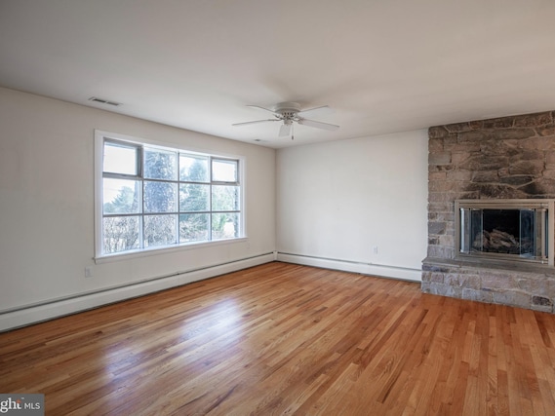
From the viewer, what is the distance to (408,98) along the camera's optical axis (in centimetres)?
320

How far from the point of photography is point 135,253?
4.13 m

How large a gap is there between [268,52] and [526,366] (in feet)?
11.0

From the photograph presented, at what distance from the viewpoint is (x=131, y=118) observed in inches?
161

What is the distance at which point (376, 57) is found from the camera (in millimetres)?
2278

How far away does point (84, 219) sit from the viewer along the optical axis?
3.66 metres

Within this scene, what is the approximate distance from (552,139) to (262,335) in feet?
14.7

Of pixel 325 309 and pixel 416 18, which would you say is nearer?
pixel 416 18

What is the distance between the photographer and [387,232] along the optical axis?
496 centimetres

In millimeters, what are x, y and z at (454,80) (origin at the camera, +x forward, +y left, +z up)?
(2681, -1746, 1261)

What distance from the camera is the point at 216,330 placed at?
3.01 m

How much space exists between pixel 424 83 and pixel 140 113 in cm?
356

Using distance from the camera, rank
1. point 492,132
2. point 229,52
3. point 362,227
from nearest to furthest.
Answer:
point 229,52
point 492,132
point 362,227

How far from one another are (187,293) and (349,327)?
2.47 meters

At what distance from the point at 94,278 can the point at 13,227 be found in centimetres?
103

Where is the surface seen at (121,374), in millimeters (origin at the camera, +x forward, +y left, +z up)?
(2279, 1240, -1331)

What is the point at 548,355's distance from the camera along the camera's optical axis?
7.89 feet

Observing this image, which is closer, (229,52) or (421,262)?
(229,52)

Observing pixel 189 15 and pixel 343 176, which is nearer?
pixel 189 15

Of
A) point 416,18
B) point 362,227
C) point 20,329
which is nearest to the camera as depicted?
point 416,18

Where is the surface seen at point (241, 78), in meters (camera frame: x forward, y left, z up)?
(2.70, 0.34, 1.25)

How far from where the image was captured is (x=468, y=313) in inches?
133

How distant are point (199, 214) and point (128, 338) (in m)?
2.58
